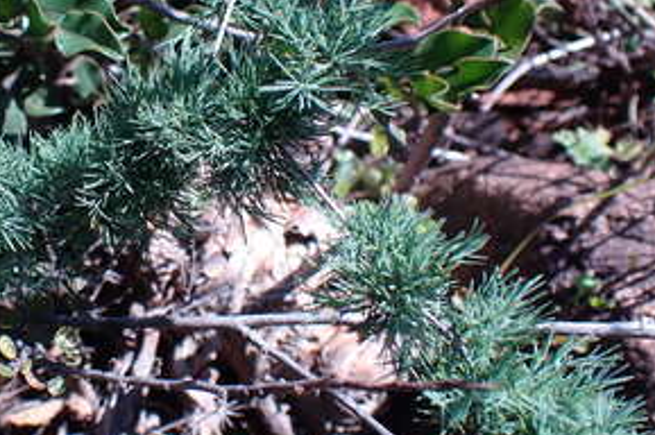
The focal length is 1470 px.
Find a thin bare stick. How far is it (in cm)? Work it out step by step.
Location: (259, 386)
Endpoints: (41, 368), (495, 386)
Span in pixels = √((495 − 41)² + (386 − 368)²) = 454 px
True span ≈ 15.0 cm
Distance from the camera = focal length × true span ÷ span in pixels = 1470 × 15.0 ÷ 454 = 48.6 cm
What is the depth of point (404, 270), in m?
0.458
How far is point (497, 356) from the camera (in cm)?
47.0
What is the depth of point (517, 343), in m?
0.470
